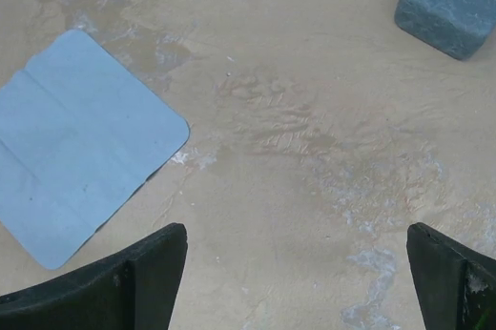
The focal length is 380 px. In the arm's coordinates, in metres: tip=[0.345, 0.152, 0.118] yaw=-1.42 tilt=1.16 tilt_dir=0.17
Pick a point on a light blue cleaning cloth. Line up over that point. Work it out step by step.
Light blue cleaning cloth: at (79, 134)
Spot straight below the gripper: (303, 256)
Gap right in the image: about -0.162 m
Gap up in the image: about 0.088 m
Image right, in the arm's axes = (cos(yaw), sin(yaw)) = (cos(-1.42), sin(-1.42)) = (0.150, -0.989)
Image up, in the arm's axes = (-sin(yaw), cos(yaw)) = (0.989, 0.150)
Move = gap right * image right + gap up * image up = -0.162 * (0.150, -0.989) + 0.088 * (0.989, 0.150) = (0.063, 0.173) m
Target = tip + move = (0.345, 0.152) + (0.063, 0.173) = (0.408, 0.325) m
Distance to move = sqrt(0.063^2 + 0.173^2) = 0.184 m
Lined up before the move (within 0.02 m)? 0.184 >= 0.02, so no
